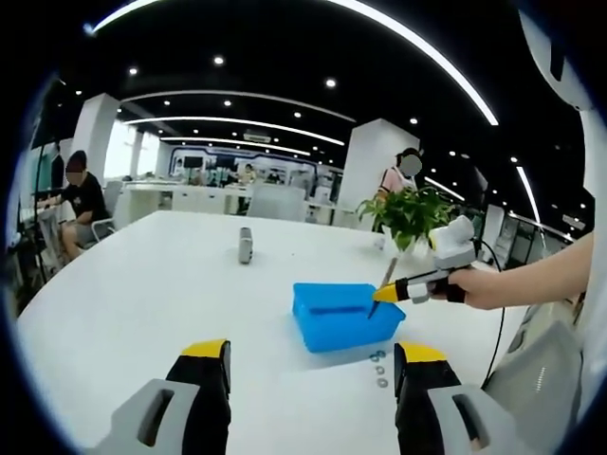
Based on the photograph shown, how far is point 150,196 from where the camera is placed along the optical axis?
7.229 ft

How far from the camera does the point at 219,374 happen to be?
0.07 m

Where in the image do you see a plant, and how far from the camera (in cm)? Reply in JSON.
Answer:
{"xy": [410, 213], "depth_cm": 66.1}

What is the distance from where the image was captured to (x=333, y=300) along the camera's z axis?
36.8 centimetres

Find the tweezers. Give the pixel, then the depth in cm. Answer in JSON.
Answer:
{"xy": [389, 272], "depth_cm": 32.3}

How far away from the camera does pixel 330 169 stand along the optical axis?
5.38 metres

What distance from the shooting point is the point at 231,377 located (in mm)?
184

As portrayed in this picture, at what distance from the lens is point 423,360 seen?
2.99 inches

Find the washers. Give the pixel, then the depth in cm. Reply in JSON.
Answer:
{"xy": [379, 370], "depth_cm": 23.6}

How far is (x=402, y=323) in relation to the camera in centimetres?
36.1

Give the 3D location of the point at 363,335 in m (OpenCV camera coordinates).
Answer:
(0.074, 0.132, 0.273)

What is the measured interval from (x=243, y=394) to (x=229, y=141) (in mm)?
5825

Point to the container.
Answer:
(332, 323)

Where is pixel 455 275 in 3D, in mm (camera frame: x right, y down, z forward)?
(208, 42, 239)

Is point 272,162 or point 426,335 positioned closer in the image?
point 426,335

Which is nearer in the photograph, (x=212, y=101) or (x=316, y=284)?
(x=316, y=284)

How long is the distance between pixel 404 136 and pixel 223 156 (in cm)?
432.0

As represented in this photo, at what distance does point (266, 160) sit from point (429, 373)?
214.90 inches

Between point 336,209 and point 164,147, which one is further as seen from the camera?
point 164,147

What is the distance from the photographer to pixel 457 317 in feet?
1.32

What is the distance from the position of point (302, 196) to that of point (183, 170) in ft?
13.89
